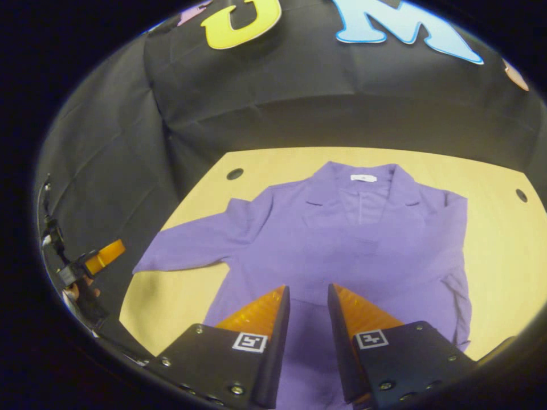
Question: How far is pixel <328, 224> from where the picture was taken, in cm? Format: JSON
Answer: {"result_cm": 30.5}

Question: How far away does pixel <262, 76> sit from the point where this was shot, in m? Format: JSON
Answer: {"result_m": 0.396}

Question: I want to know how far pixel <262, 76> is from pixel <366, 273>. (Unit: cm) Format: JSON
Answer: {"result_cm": 57.8}

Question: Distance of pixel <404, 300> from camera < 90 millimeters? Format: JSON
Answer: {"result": false}

